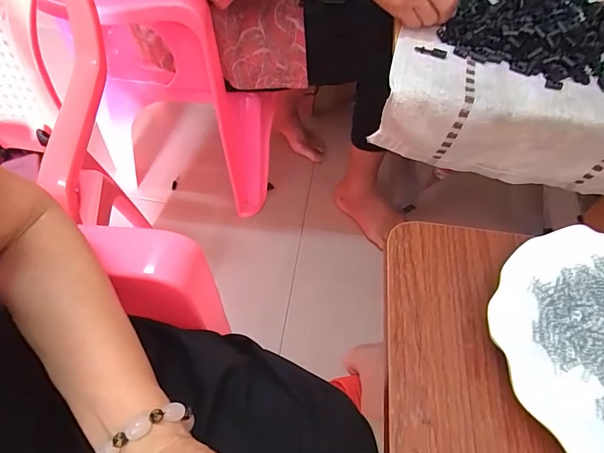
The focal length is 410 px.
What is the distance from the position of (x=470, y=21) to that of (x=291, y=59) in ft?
0.85

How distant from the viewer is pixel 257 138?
2.697ft

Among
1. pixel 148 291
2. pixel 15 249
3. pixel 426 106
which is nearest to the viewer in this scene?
pixel 15 249

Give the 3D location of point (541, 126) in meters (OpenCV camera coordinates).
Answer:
(0.289, -0.121, 0.490)

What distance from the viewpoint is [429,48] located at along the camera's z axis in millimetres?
523

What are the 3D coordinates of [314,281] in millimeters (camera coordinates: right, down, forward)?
(29, 124, 911)

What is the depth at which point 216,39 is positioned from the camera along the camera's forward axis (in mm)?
608

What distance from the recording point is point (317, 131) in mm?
1143

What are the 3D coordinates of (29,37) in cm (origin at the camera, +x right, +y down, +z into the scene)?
(-34.9, -24.2, 52.2)

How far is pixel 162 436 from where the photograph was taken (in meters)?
0.23

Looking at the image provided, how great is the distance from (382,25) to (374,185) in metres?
0.45

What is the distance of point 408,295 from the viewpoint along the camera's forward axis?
31.2cm

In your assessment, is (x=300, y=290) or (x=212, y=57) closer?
(x=212, y=57)

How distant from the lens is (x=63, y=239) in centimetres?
30.0

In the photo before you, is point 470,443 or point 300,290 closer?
point 470,443

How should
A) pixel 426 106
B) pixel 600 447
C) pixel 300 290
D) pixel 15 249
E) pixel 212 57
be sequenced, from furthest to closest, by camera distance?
pixel 300 290 > pixel 212 57 > pixel 426 106 > pixel 15 249 > pixel 600 447

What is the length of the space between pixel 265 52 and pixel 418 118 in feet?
0.91

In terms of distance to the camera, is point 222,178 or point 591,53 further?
point 222,178

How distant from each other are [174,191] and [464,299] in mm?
811

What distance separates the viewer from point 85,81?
476 millimetres

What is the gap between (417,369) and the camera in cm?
28.2

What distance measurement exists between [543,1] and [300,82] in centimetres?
37.5

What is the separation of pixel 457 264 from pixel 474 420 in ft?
0.38
